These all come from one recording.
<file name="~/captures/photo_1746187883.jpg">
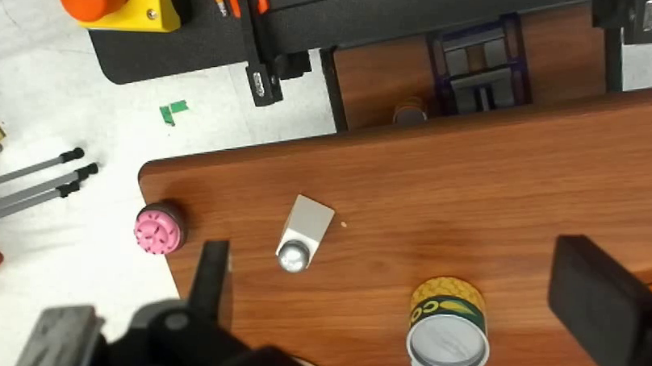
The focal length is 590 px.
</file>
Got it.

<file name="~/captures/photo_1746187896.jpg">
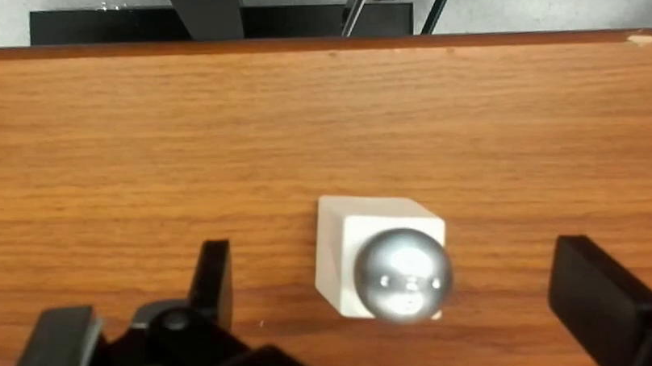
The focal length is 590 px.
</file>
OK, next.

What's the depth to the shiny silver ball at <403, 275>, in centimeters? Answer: The depth of the shiny silver ball at <403, 275> is 17.4 cm.
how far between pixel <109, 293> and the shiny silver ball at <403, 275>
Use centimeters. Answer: Measured point to point, pixel <109, 293> and the shiny silver ball at <403, 275> are 11.8 cm apart.
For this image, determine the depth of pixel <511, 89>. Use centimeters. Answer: The range from the camera to pixel <511, 89> is 23.6 cm.
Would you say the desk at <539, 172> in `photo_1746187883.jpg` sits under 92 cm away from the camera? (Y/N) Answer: Y.
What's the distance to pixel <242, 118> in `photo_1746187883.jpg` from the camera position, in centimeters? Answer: Pixel <242, 118> in `photo_1746187883.jpg` is at a depth of 135.6 cm.
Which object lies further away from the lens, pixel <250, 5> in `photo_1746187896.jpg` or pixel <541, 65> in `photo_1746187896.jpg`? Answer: From the camera's viewpoint, the farther of pixel <250, 5> in `photo_1746187896.jpg` and pixel <541, 65> in `photo_1746187896.jpg` is pixel <250, 5> in `photo_1746187896.jpg`.
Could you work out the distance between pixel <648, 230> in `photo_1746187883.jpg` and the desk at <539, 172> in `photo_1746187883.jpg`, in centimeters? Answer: Pixel <648, 230> in `photo_1746187883.jpg` and the desk at <539, 172> in `photo_1746187883.jpg` sit about 9.7 cm from each other.
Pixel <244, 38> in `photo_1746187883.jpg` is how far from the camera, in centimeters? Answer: The distance from the camera to pixel <244, 38> in `photo_1746187883.jpg` is 45.9 cm.
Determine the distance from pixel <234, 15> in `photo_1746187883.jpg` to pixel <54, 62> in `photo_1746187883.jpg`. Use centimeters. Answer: The distance from pixel <234, 15> in `photo_1746187883.jpg` to pixel <54, 62> in `photo_1746187883.jpg` is 108.2 cm.
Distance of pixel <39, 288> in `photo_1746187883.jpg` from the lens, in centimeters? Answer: Along the camera's viewing axis, pixel <39, 288> in `photo_1746187883.jpg` is 173.1 cm out.
